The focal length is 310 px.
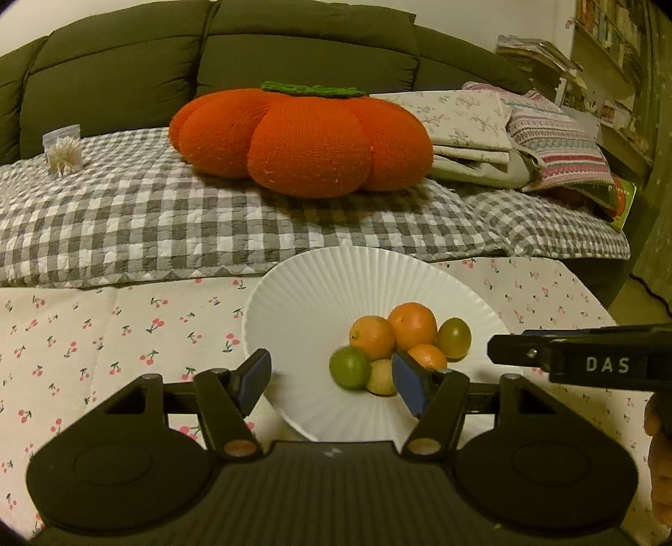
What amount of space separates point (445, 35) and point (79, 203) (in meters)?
1.102

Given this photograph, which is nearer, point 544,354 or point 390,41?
point 544,354

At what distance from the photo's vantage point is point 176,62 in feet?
1.881

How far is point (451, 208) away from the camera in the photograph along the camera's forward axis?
1.389ft

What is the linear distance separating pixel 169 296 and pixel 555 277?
49.9 centimetres

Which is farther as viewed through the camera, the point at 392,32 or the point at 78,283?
the point at 392,32

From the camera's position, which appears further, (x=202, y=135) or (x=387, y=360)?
(x=202, y=135)

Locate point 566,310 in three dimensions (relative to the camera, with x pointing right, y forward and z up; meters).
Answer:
(0.312, 0.330, -0.038)

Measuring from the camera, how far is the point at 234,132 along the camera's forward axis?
0.284m

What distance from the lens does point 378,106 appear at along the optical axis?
1.156 ft

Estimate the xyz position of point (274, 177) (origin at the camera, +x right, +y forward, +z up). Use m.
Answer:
(-0.056, 0.291, 0.102)

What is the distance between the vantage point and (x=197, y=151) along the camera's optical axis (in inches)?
11.66

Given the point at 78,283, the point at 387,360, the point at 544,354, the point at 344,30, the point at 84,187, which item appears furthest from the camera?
the point at 344,30

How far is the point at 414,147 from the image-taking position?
33.9 centimetres

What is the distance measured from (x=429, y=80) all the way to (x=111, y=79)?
2.912 ft

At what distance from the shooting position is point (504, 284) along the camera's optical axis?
356 millimetres

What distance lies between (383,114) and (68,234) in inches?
15.26

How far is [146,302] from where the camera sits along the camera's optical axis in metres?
0.262

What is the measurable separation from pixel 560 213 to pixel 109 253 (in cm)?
75.0

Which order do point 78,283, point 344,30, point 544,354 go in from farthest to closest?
point 344,30 → point 78,283 → point 544,354

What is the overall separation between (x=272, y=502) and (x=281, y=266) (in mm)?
220

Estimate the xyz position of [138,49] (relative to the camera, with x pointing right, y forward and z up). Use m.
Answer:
(-0.502, 0.521, 0.604)

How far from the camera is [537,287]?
362 millimetres
